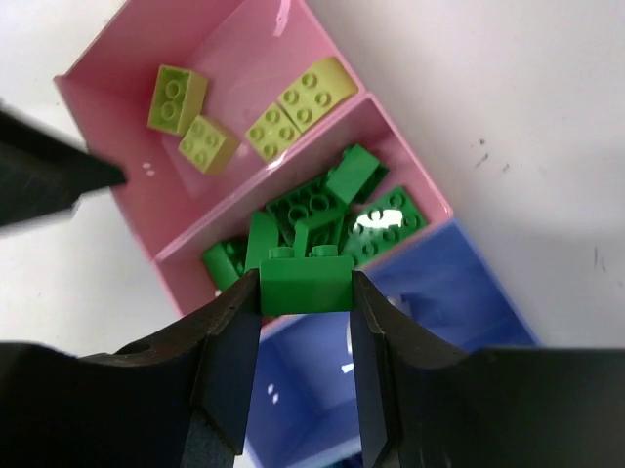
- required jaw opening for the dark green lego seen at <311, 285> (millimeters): 18
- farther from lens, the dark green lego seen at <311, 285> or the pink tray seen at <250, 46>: pink tray
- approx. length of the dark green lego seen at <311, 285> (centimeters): 3.1
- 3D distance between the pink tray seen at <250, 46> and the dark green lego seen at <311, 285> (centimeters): 22.5
